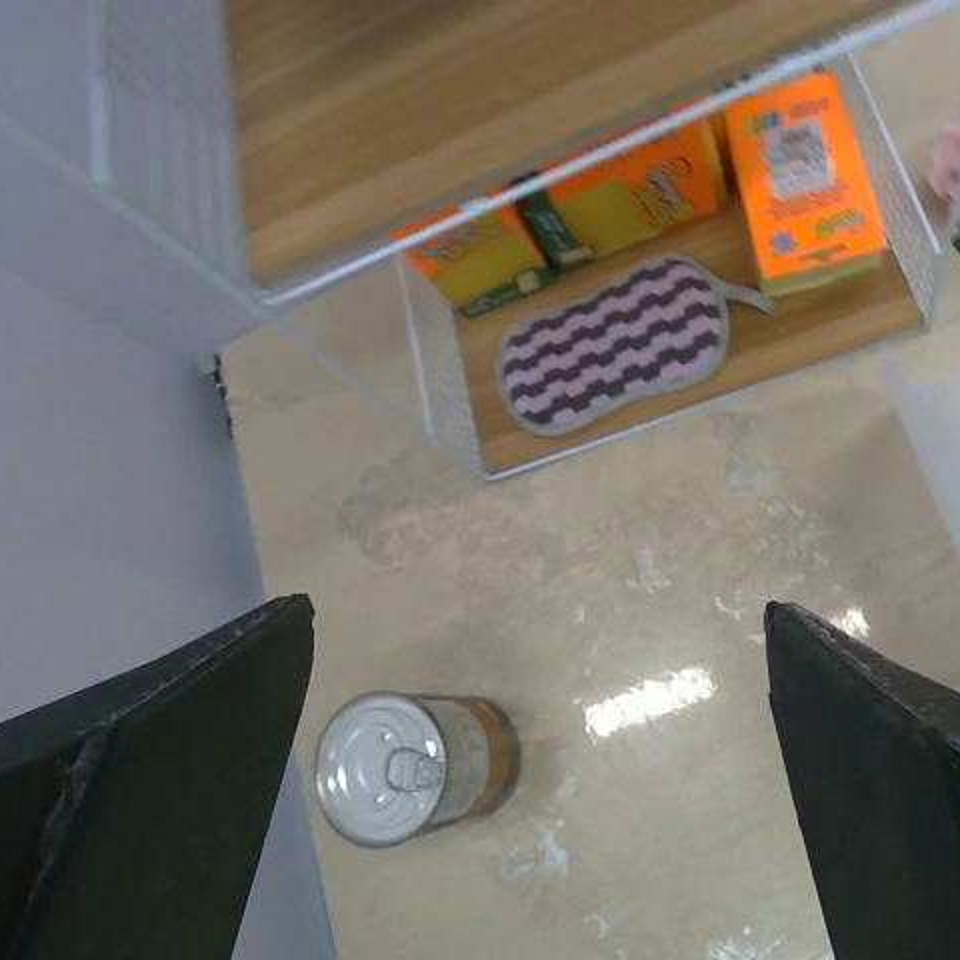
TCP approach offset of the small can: 2.9 inches
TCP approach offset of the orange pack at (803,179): 14.1 inches
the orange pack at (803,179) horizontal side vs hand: right
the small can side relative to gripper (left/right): left
